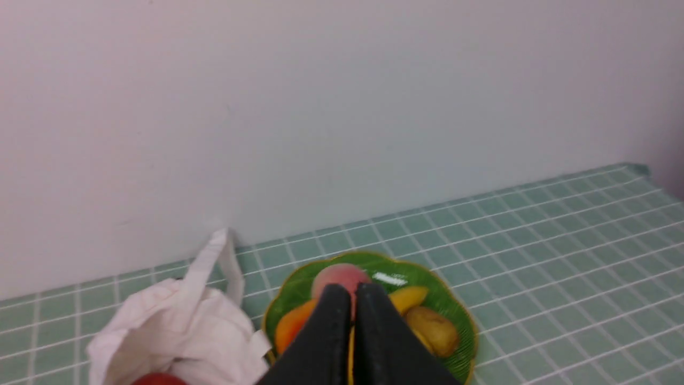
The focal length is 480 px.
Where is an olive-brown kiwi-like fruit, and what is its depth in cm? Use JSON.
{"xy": [433, 330], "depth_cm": 55.5}
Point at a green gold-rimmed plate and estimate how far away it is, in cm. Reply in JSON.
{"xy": [464, 326], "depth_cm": 58.5}
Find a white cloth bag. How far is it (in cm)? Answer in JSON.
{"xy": [177, 320], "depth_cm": 52.5}
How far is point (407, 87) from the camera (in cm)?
64.4
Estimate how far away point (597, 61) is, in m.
0.748
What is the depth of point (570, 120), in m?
0.816
